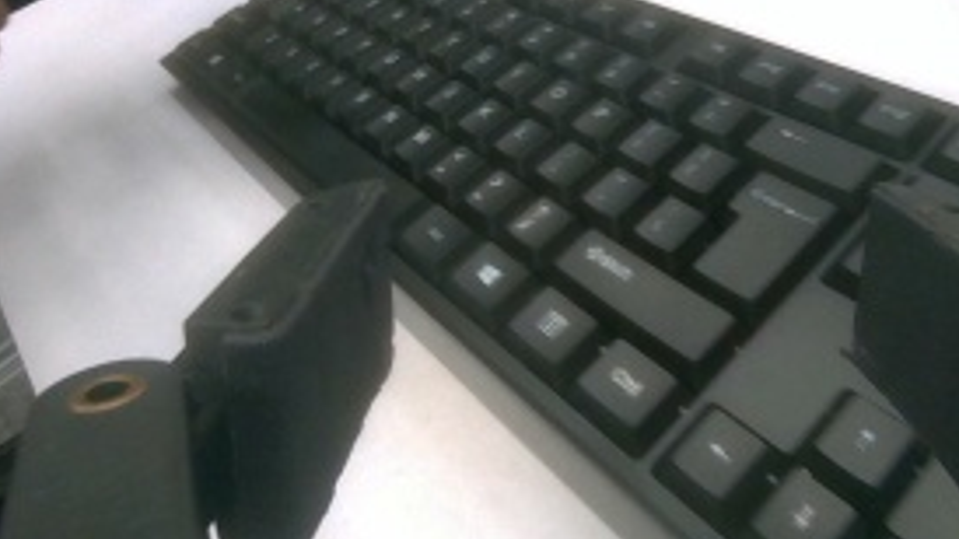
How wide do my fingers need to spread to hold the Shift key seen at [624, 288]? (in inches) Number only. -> 0.6
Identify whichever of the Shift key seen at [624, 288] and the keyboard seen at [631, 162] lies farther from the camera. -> keyboard
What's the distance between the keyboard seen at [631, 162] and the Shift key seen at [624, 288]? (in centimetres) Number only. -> 4.2
